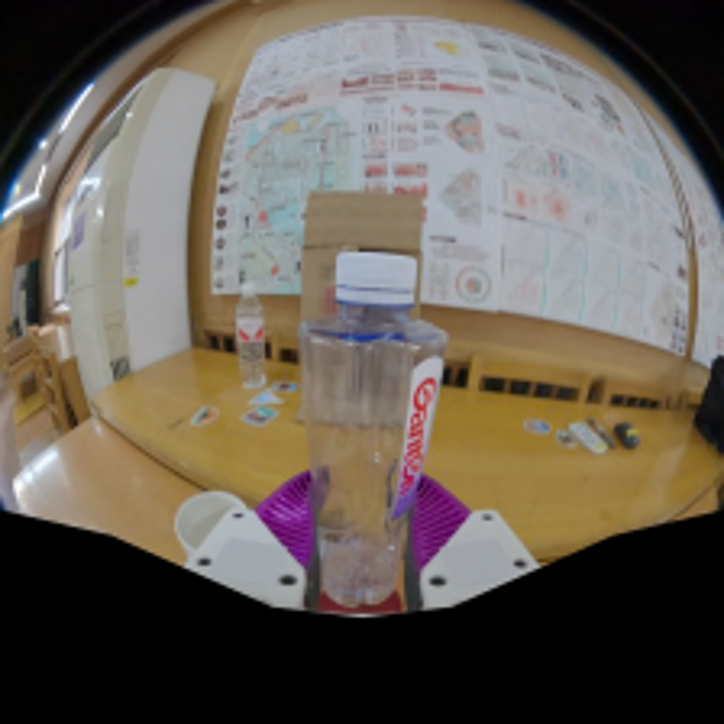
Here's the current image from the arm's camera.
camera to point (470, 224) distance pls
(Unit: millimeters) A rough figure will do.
570mm, roughly.
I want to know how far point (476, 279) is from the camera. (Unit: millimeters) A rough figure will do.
604mm or so.
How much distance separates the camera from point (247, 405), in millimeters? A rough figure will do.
I'd estimate 525mm.
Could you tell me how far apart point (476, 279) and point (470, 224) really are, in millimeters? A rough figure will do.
I get 133mm.
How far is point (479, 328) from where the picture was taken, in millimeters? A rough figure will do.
Somewhere near 653mm.
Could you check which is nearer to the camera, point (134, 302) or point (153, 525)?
It looks like point (153, 525) is nearer.
